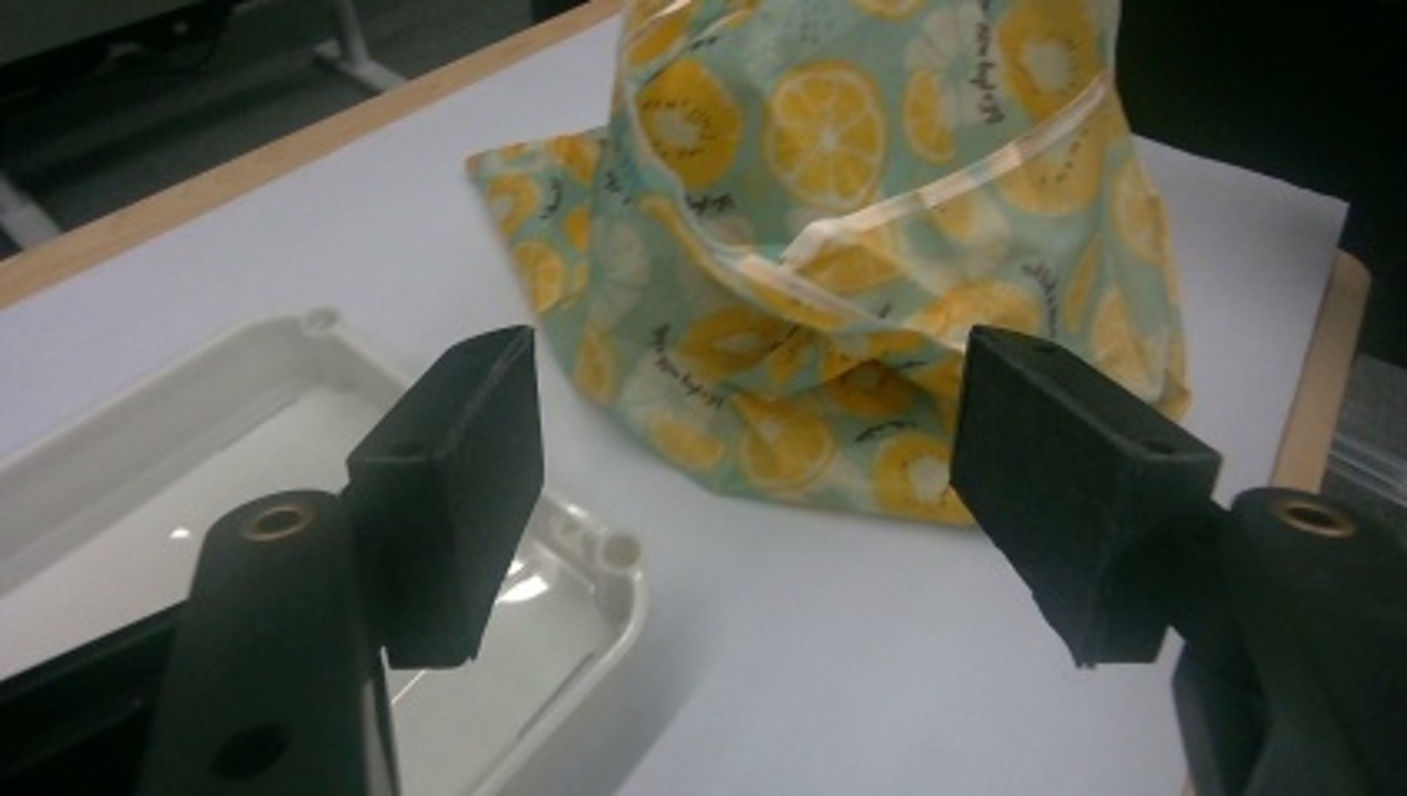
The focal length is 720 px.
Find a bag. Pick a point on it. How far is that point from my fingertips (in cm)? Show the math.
Where the fingertips would meet: pixel (735, 367), depth: about 10.8 cm
Bag: pixel (857, 180), depth: about 23.7 cm
Forward = object depth - fingertip depth = 23.7 - 10.8 = 12.9 cm
Right of the fingertips: about 4.6 cm
Down from the fingertips: about -6.7 cm
Total distance = sqrt(forward^2 + right^2 + down^2) = sqrt(12.9^2 + 4.6^2 + (-6.7)^2) = 15.2 cm
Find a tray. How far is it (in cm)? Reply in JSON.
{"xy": [240, 426], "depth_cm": 29.8}
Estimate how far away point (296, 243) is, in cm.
37.8
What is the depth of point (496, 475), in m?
0.089
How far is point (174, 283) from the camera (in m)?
0.356
